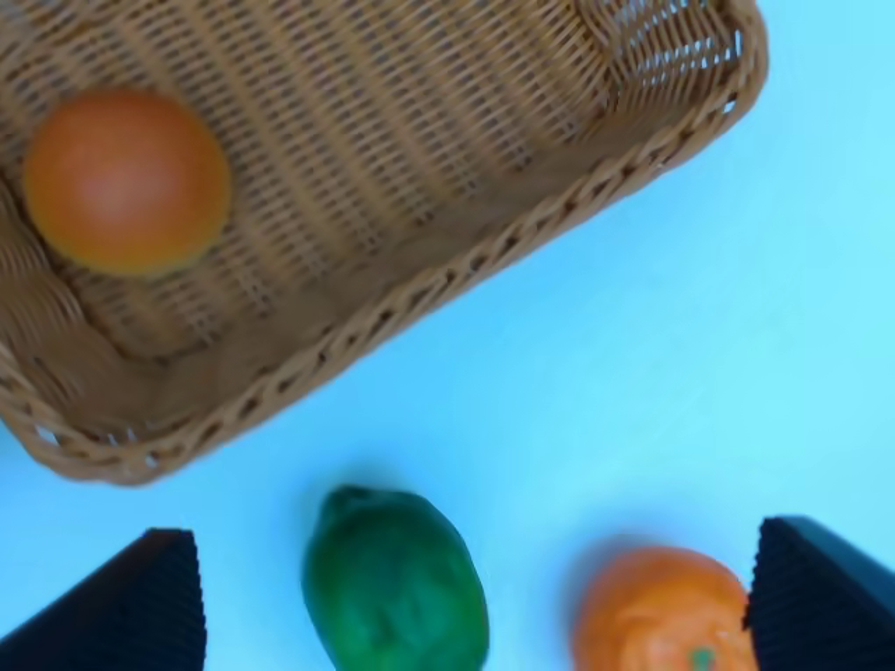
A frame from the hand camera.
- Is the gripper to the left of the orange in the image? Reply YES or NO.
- YES.
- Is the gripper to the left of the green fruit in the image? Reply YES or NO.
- NO.
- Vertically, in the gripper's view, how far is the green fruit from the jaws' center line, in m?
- Jog 0.107 m down.
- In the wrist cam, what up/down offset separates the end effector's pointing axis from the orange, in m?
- 0.131 m down in the wrist view.
